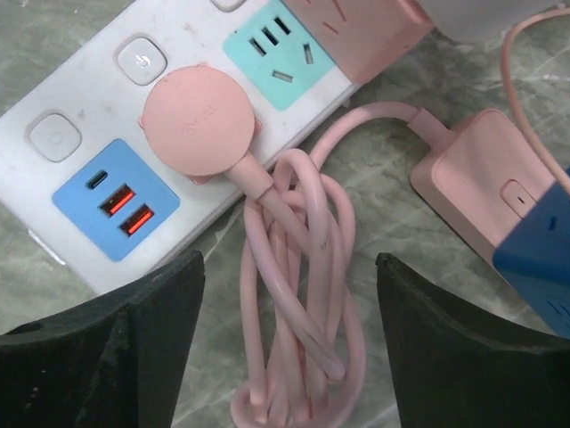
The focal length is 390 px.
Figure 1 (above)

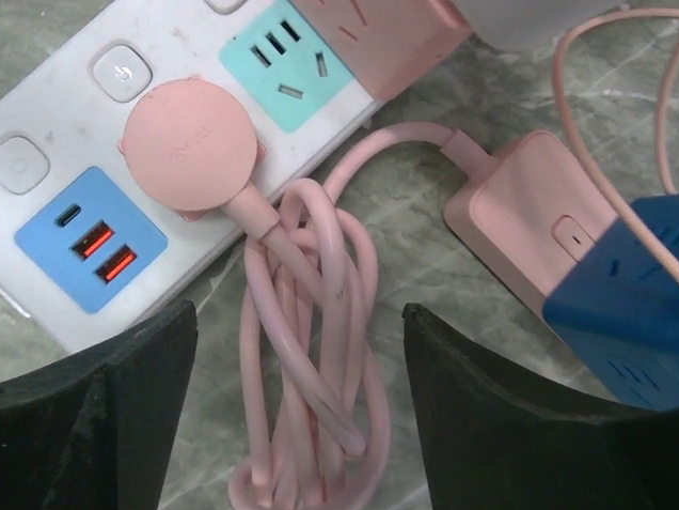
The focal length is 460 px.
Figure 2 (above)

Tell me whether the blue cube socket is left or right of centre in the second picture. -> Left.
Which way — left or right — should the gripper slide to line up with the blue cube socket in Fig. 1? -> Left.
